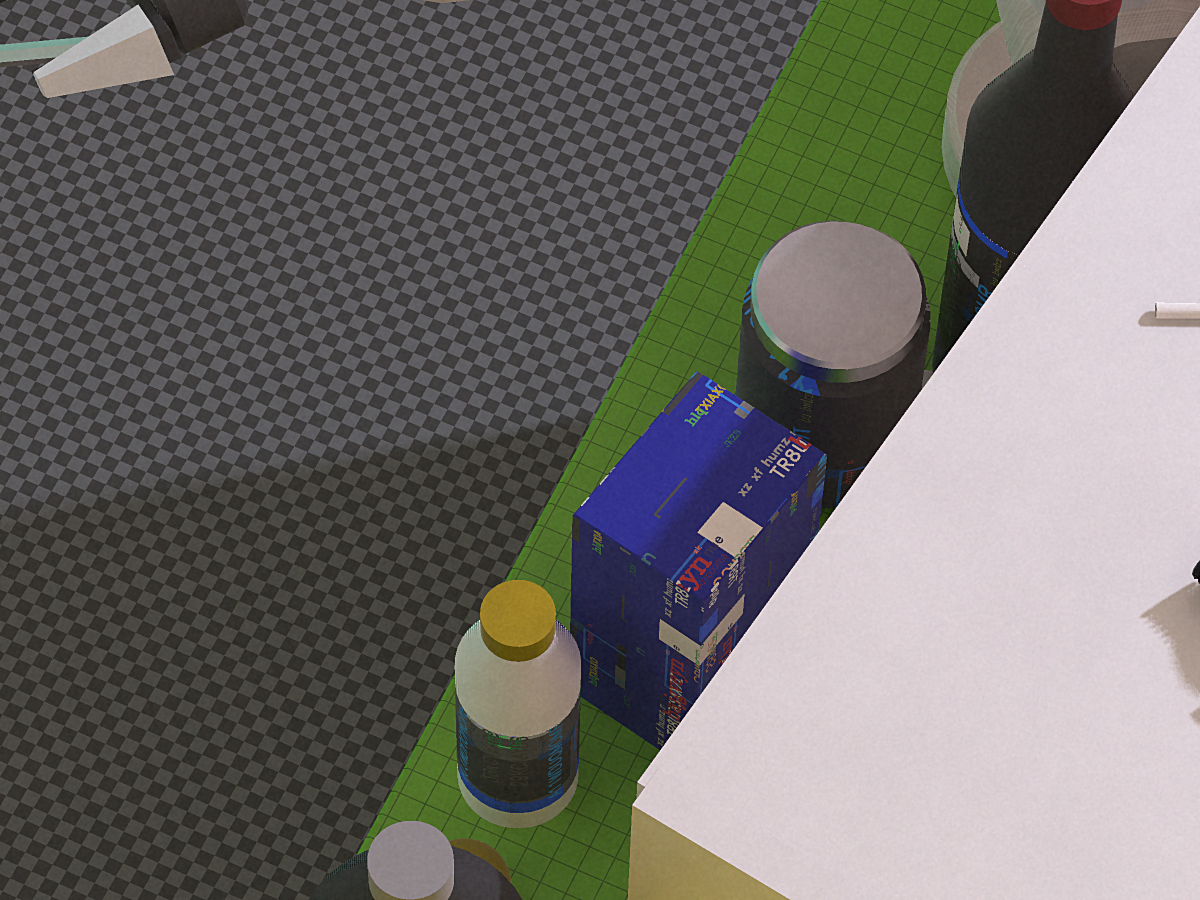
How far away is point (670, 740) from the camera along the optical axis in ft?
5.562

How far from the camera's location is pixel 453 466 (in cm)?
289.6

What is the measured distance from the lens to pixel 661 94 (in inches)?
119.39

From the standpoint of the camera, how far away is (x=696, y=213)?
2988mm

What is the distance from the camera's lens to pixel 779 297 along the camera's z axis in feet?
6.533

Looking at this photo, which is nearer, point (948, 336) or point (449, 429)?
point (948, 336)

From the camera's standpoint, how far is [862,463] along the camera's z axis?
80.48 inches

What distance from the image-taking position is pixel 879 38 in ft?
7.241

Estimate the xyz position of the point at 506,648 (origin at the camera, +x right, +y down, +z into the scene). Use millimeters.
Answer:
(-37, 78, 1887)

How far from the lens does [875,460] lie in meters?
1.753

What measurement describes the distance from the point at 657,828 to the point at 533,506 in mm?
1204

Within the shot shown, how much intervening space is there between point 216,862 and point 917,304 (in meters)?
0.901

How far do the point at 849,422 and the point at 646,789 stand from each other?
1.185ft

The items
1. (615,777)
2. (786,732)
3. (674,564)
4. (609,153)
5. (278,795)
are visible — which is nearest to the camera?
(786,732)

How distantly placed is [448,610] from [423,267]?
0.791 ft

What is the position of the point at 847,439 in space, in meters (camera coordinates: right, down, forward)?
(0.105, -0.004, 2.022)

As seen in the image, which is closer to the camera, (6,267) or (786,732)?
(786,732)
